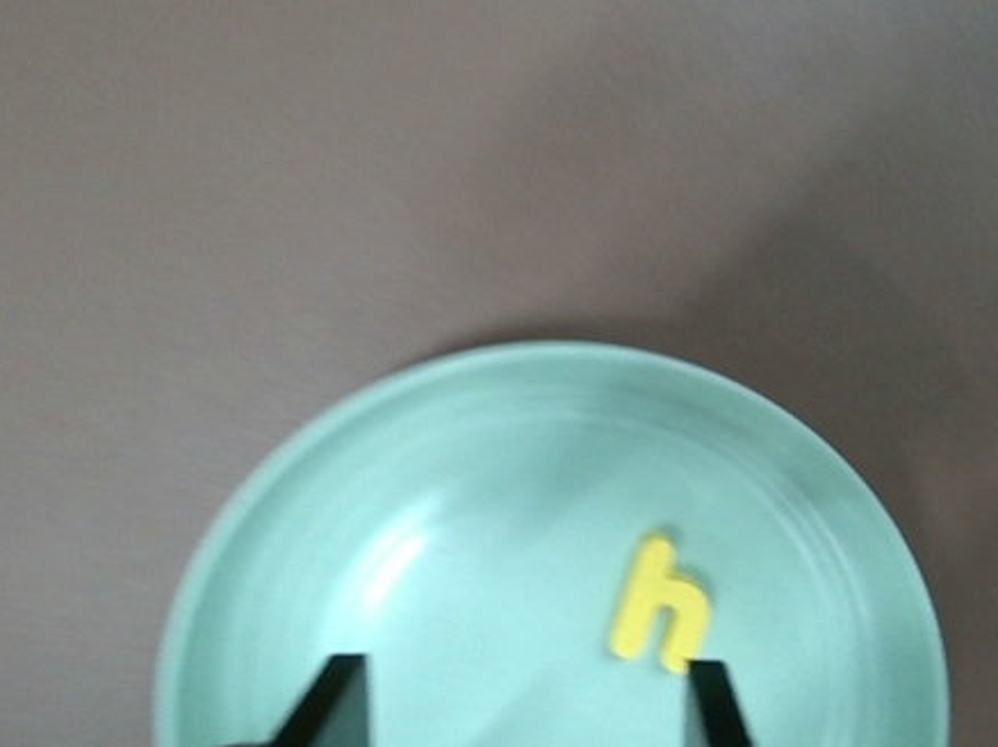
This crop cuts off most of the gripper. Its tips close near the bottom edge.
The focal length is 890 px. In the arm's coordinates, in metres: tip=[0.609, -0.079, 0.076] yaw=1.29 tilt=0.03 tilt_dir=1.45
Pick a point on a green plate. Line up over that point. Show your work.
Green plate: pixel (495, 518)
Where the gripper would land: (535, 597)
Offset right in the picture: about -0.010 m
Offset up in the picture: about 0.022 m
Picture right, in the arm's axes = (cos(yaw), sin(yaw)) = (cos(1.29), sin(1.29)) = (0.277, 0.961)
Picture up, in the arm's axes = (-sin(yaw), cos(yaw)) = (-0.961, 0.277)
Move = offset right * picture right + offset up * picture up = -0.010 * (0.277, 0.961) + 0.022 * (-0.961, 0.277) = (-0.024, -0.004) m
New position = tip + move = (0.609, -0.079) + (-0.024, -0.004) = (0.585, -0.083) m
Distance to move = sqrt((-0.024)^2 + (-0.004)^2) = 0.024 m
Lined up before the move (within 0.02 m)? 0.024 >= 0.02, so no
